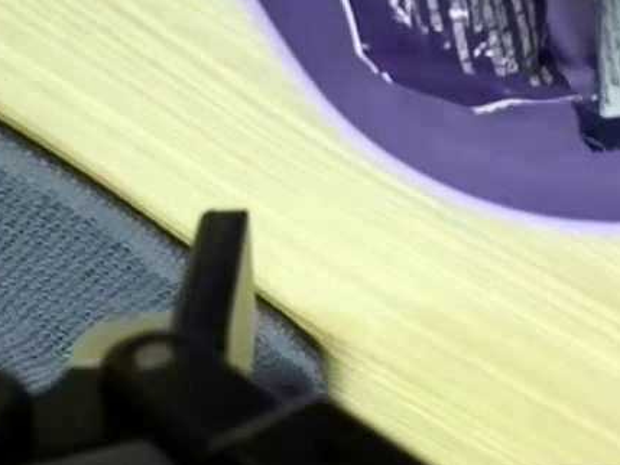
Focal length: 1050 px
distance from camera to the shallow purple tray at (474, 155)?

23.9 cm

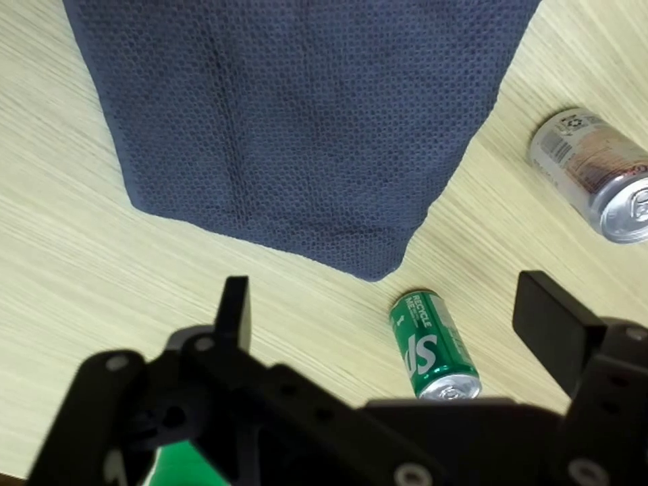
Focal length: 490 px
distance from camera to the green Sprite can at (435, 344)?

44.0 cm

